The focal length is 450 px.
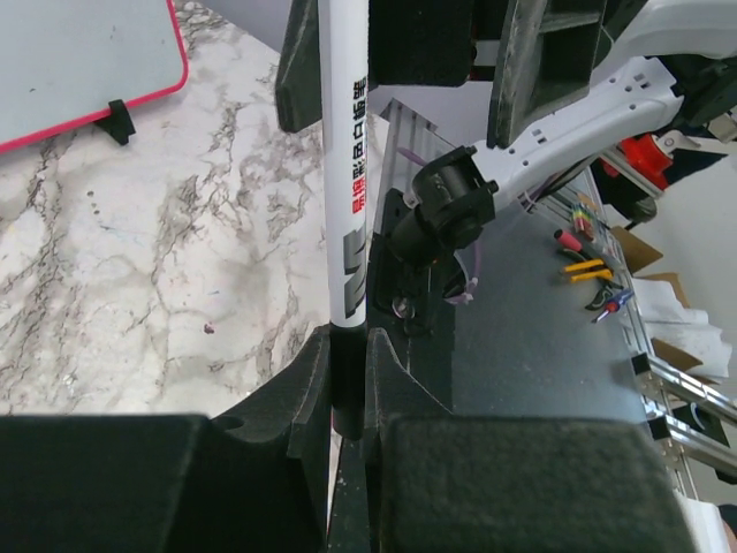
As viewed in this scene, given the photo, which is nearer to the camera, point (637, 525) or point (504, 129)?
point (637, 525)

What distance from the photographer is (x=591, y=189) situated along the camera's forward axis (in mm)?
1093

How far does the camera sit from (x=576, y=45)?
150 millimetres

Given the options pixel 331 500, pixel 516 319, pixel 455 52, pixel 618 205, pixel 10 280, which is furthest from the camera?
pixel 618 205

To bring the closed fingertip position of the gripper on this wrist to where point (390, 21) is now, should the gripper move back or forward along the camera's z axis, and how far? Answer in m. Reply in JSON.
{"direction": "forward", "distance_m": 0.022}

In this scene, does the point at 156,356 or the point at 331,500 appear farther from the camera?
the point at 156,356

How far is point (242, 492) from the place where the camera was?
4.5cm

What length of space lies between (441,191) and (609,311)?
0.497 metres

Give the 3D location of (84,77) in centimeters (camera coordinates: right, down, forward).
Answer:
(-24.5, -17.4, 37.9)

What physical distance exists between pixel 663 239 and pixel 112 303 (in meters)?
2.840

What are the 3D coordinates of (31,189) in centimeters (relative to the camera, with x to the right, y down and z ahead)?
(-27.5, -7.5, 36.0)

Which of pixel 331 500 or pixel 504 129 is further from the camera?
pixel 504 129

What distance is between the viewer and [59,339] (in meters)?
0.318

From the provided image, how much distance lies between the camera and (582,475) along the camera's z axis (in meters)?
0.032

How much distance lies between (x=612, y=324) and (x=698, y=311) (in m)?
0.860

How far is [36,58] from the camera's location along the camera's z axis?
1.132ft

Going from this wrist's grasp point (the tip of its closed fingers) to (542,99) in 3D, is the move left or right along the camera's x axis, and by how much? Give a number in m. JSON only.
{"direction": "right", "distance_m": 0.064}

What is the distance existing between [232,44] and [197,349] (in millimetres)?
441

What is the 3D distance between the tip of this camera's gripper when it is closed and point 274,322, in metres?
0.287

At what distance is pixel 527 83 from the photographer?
13.8cm

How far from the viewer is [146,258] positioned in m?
0.384

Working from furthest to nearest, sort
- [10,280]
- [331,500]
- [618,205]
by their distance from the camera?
[618,205] > [10,280] > [331,500]

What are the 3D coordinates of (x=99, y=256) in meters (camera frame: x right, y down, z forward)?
(-0.222, -0.021, 0.363)

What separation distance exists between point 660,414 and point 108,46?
0.859m

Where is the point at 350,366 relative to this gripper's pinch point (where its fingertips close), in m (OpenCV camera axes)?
(0.001, 0.005, -0.025)

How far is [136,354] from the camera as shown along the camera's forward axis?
0.342 m

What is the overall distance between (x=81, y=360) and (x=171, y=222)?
14.7 cm
